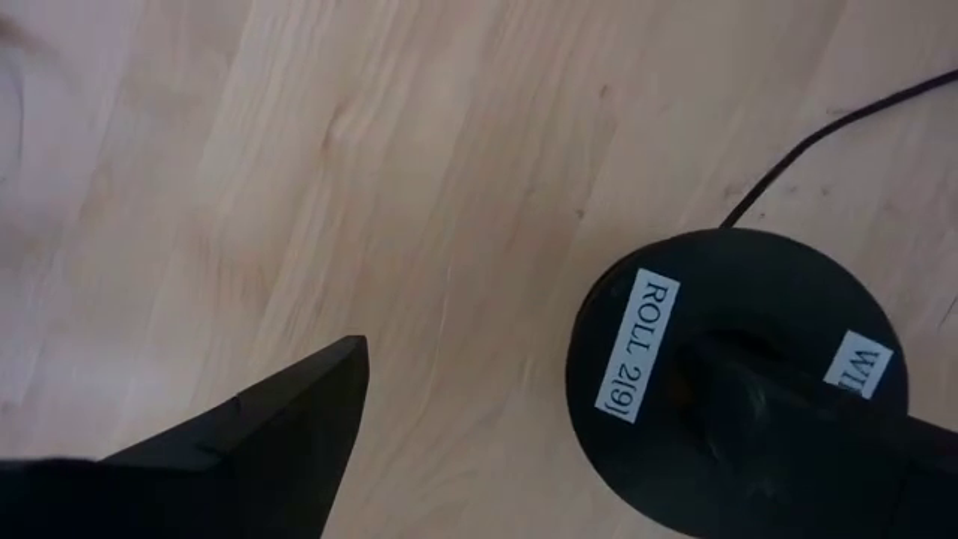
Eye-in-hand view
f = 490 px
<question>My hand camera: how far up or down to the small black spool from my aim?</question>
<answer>up 0.6 inches</answer>
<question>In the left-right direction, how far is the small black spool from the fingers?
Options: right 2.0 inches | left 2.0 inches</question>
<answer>right 2.0 inches</answer>
